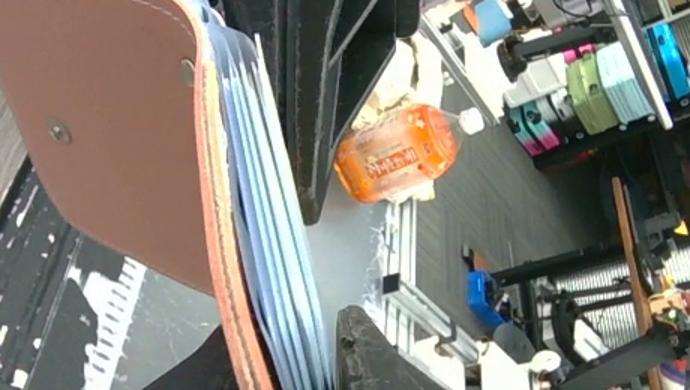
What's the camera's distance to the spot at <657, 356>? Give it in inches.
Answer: 35.6 inches
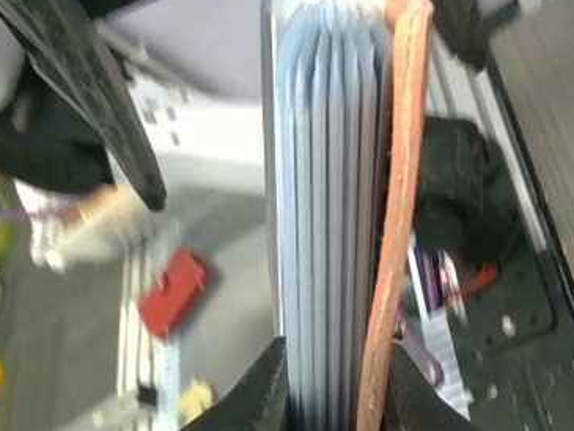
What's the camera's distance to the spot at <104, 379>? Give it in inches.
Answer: 97.8 inches
